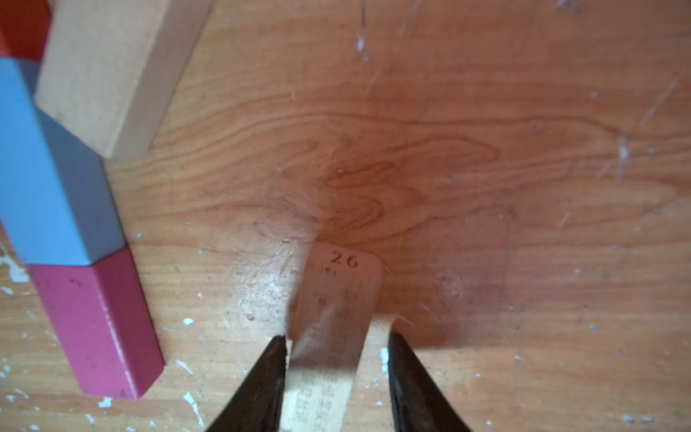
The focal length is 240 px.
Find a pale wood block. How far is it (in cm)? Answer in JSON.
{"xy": [342, 279], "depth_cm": 7.8}
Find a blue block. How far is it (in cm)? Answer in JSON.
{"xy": [58, 216], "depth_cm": 8.1}
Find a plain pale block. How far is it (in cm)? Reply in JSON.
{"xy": [118, 50], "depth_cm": 6.4}
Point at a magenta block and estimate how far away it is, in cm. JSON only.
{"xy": [92, 297], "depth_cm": 9.0}
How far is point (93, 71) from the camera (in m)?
0.07
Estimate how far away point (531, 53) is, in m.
0.07
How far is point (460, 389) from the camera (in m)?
0.10
